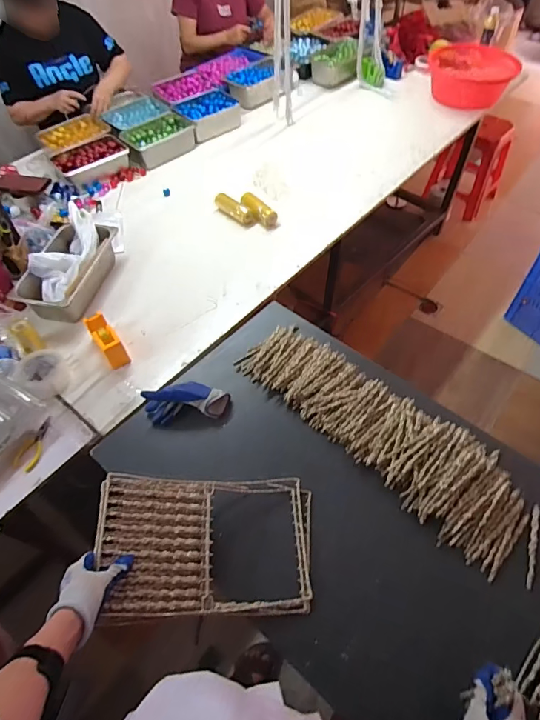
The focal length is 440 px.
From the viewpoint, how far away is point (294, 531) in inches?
31.68

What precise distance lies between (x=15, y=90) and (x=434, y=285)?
202.0 centimetres

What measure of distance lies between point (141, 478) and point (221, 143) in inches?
55.37

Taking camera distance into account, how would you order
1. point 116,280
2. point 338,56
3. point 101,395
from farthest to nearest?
point 338,56, point 116,280, point 101,395

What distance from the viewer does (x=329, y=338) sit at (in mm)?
1042

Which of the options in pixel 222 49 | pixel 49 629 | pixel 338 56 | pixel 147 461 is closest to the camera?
pixel 49 629

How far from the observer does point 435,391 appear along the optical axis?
178.0 centimetres

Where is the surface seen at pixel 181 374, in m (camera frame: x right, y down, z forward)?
(-0.216, 0.036, 1.059)

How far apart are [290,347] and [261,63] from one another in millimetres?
1462

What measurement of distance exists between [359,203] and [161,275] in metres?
0.701

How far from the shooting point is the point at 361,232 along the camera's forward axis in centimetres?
241.8

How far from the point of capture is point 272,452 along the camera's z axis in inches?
36.19

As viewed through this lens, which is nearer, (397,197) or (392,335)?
(392,335)

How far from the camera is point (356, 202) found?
147.1cm

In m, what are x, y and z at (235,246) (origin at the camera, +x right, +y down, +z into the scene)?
(-0.105, -0.343, 1.328)

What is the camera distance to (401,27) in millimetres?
2067

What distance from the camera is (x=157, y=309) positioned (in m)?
1.202

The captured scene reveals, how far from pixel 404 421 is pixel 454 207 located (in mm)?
1993

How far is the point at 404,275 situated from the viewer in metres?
2.266

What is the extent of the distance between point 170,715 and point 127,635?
947 millimetres

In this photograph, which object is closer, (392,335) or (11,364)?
(11,364)

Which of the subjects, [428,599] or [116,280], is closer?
[428,599]

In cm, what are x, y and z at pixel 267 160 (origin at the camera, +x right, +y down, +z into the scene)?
(-1.0, -73.5, 162.7)
